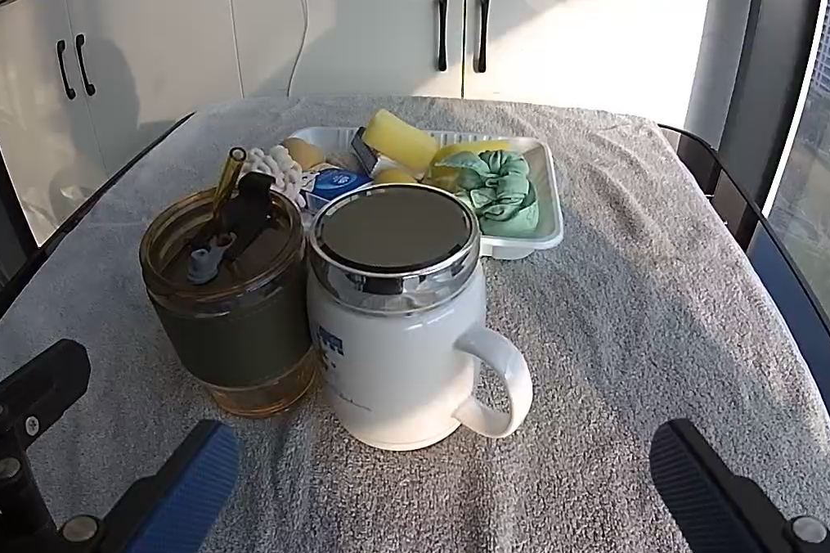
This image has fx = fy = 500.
- The white tray at 544,236 is the target. Which way does the yellow sponge at 405,138 have to move in the image to reach it, right or left?
= right
- Is the white lidded mug at 405,318 on the right-hand or left-hand side of the white tray at 544,236 in this picture?
= left
- The yellow sponge at 405,138 remains still. In the picture, must the white tray at 544,236 travel down or up to get to it?
= up
- In this wrist-camera image, is the white lidded mug at 405,318 farther from the camera than the yellow sponge at 405,138 or closer to it?
= closer
- The white tray at 544,236 stays put while the white lidded mug at 405,318 is moved to it. Is that move closer to the camera or farther from the camera?
= farther
- Robot gripper fingers open to 0.045 metres: is the white lidded mug at 405,318 narrow enough to fit between them? Return a boolean.
= False
